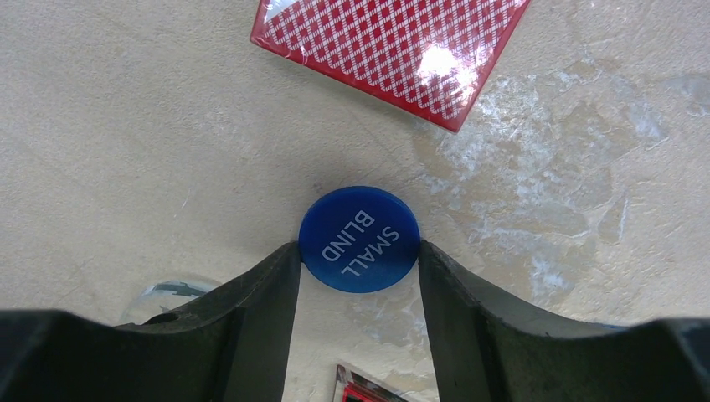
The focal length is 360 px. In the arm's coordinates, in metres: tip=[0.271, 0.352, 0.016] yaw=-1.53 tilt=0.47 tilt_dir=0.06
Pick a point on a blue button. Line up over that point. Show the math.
Blue button: at (358, 234)
Spot straight below the gripper: (357, 270)
Offset right in the image ≈ 0.001 m
Offset up in the image ≈ 0.019 m
Image right, in the arm's axes = (cos(yaw), sin(yaw)) = (cos(-1.53), sin(-1.53)) = (0.041, -0.999)
Image up, in the arm's axes = (-sin(yaw), cos(yaw)) = (0.999, 0.041)
Move = offset right · image right + offset up · image up = 0.001 · (0.041, -0.999) + 0.019 · (0.999, 0.041) = (0.019, 0.000) m
Target = tip + move = (0.271, 0.352) + (0.019, 0.000) = (0.290, 0.352) m
Length of the move = √(0.019² + 0.000²) = 0.019 m
Already lined up (within 0.02 m)? 0.019 < 0.02, so yes
